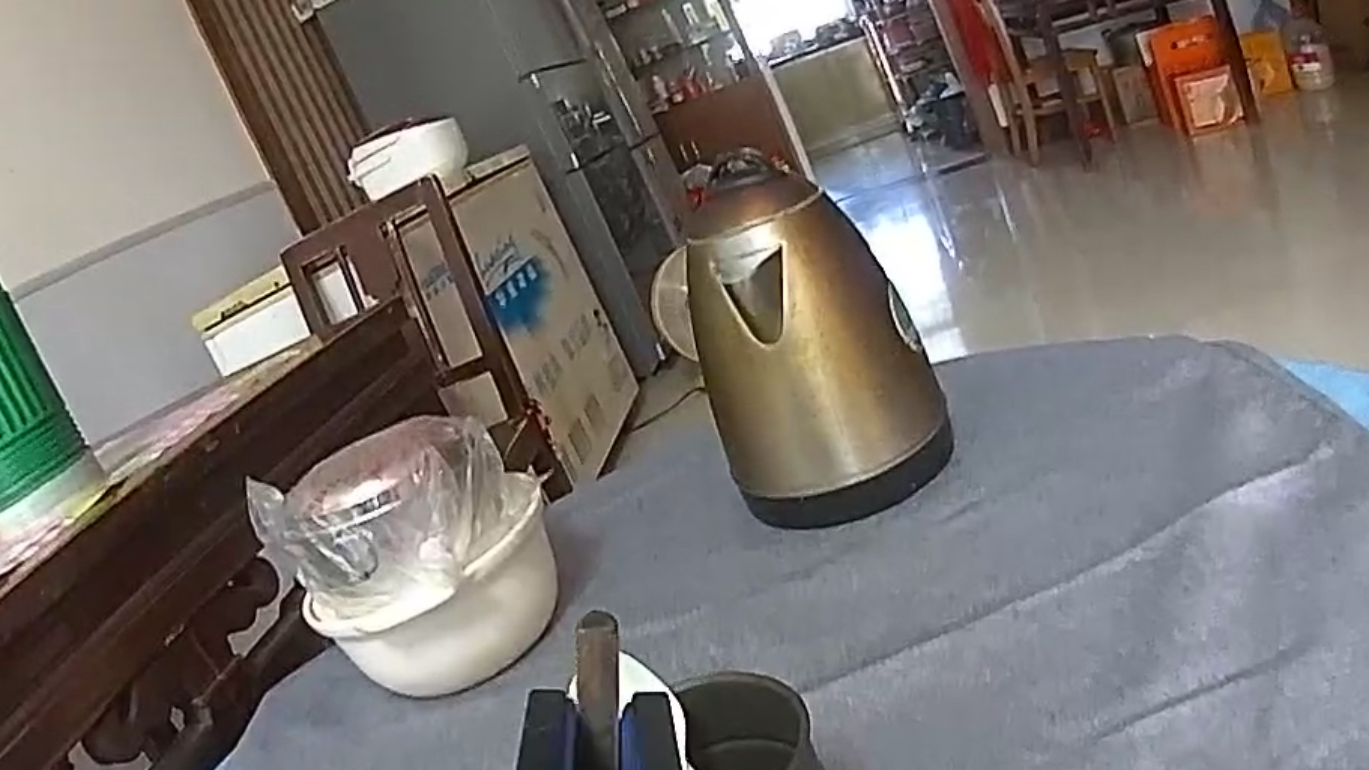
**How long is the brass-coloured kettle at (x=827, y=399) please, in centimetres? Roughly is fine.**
Roughly 22 centimetres.

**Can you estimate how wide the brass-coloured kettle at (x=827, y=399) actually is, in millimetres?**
Roughly 137 millimetres.

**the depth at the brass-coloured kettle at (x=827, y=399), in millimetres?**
Roughly 547 millimetres.

